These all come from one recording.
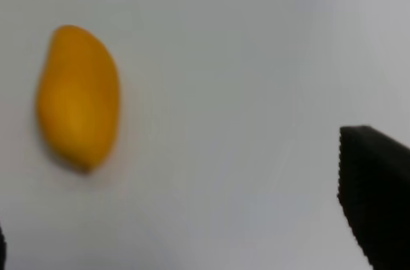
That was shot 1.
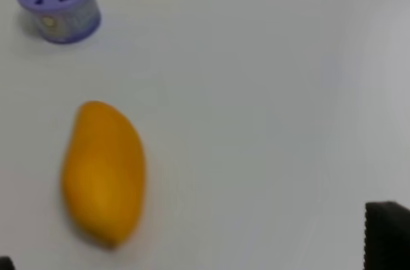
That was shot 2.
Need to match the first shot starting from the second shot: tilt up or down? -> down
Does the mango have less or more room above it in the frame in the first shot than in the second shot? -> less
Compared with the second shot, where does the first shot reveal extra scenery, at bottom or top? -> bottom
